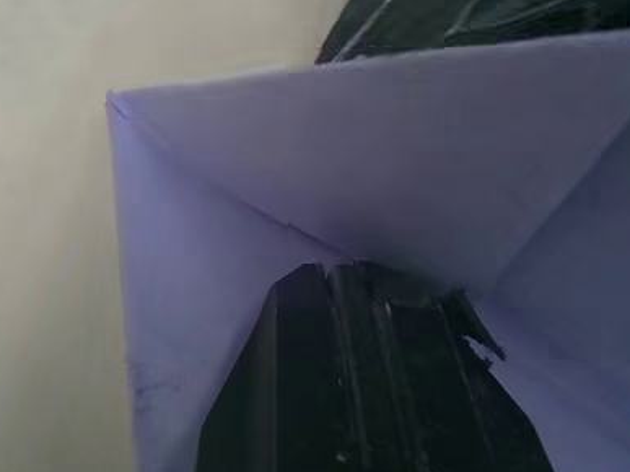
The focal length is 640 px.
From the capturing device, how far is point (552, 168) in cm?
6.9

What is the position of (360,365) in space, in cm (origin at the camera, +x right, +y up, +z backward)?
(0.5, -1.3, -6.5)

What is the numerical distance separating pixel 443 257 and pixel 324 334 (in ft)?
0.084

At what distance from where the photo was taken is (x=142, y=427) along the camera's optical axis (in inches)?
2.90

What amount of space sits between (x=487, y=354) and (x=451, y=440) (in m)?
0.017

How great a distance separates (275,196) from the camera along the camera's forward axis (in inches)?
3.58

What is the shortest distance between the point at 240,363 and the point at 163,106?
1.68 inches

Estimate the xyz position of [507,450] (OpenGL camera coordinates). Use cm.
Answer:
(1.8, -2.0, -6.1)

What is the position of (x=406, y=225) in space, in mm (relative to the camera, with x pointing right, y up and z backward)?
(12, 1, -84)

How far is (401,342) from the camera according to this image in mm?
68

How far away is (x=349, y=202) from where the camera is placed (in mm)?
86

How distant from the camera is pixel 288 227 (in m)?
0.095

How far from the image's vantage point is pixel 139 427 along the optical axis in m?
0.074

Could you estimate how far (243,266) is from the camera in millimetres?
88

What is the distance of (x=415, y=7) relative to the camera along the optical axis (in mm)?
69

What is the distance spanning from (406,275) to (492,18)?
0.029 m
